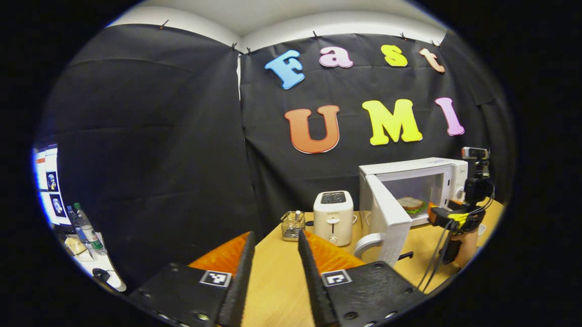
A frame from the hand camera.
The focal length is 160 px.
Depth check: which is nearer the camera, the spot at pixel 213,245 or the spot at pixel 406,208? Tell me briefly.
Closer: the spot at pixel 406,208
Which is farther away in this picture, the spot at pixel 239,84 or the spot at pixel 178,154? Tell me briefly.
My answer is the spot at pixel 239,84.
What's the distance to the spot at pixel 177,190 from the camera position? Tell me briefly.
I'd say 0.560 metres.
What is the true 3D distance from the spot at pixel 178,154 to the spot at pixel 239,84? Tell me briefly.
Approximately 0.677 metres.
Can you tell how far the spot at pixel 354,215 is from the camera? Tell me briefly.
It's 0.644 metres away.
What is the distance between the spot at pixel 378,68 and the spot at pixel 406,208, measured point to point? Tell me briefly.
The distance is about 0.941 metres.
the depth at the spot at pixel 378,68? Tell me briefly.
Estimated at 0.741 metres.
